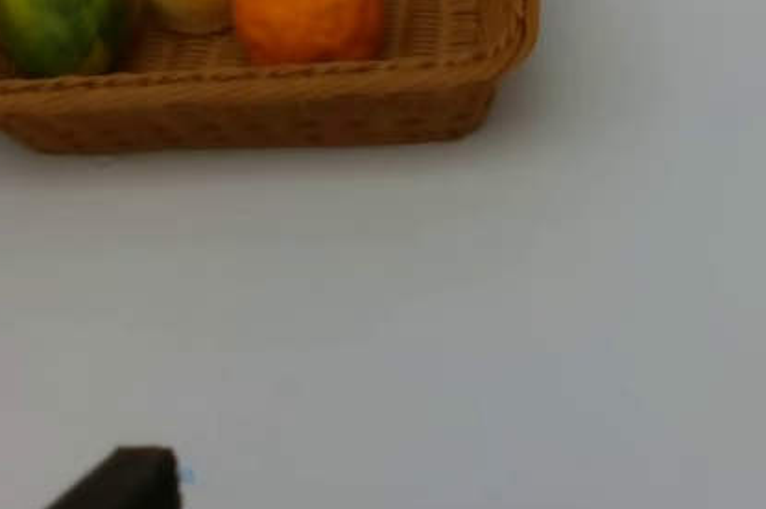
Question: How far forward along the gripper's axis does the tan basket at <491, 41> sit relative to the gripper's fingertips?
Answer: 17.2 in

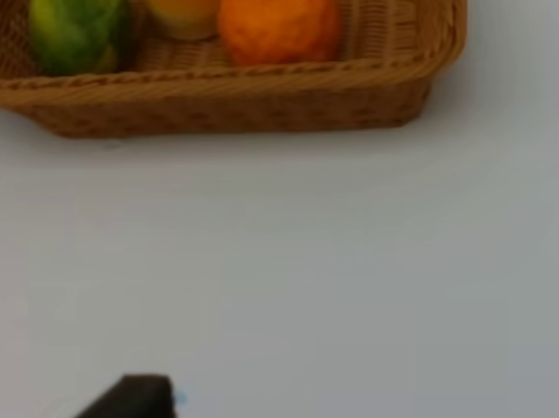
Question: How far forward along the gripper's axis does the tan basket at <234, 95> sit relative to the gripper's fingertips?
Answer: 15.0 in

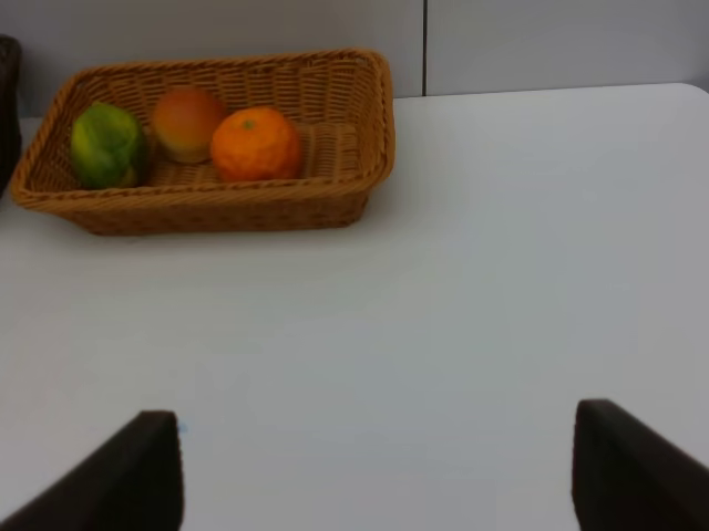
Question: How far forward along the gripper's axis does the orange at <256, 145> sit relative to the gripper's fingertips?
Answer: 17.1 in

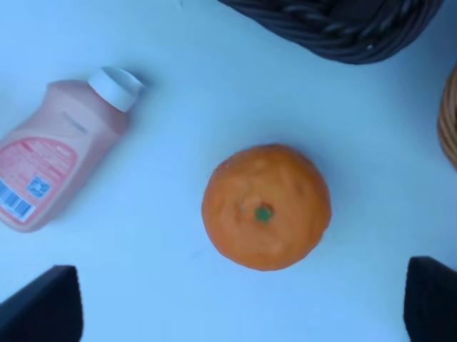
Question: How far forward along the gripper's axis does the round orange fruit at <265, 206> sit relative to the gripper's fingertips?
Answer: 3.8 in

